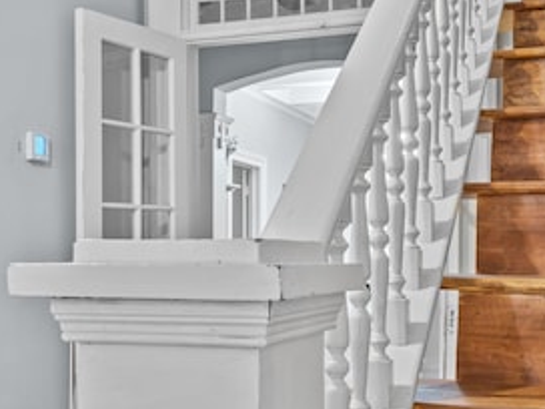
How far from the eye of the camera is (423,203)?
152 centimetres

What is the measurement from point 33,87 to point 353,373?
2.34m

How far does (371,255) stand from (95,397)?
2.00ft

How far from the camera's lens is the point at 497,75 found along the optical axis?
2085mm

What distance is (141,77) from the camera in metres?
3.63

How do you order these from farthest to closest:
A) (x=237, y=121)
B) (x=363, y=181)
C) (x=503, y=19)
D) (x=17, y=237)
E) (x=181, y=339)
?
1. (x=237, y=121)
2. (x=17, y=237)
3. (x=503, y=19)
4. (x=363, y=181)
5. (x=181, y=339)

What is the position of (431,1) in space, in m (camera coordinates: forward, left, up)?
(1.53, -0.29, 0.37)

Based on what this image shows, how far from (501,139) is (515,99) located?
0.92 feet

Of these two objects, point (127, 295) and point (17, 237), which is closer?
point (127, 295)

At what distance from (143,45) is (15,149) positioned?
2.63 feet

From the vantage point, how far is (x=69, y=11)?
10.9 feet

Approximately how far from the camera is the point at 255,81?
17.2 ft

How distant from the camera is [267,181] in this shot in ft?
25.4

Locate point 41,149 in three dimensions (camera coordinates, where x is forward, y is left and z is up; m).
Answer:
(3.13, 0.85, 0.20)

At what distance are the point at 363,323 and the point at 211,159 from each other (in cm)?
402

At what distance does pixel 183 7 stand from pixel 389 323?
2.80 metres

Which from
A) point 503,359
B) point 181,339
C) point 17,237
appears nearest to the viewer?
point 181,339

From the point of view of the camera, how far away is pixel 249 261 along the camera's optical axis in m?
0.64

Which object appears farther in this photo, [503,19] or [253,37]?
[253,37]

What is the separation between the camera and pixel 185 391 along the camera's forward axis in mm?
665

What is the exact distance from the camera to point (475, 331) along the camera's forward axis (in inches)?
56.2

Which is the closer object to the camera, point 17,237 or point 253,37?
point 17,237

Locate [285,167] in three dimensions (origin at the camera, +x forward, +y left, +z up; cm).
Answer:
(819, -13, 36)
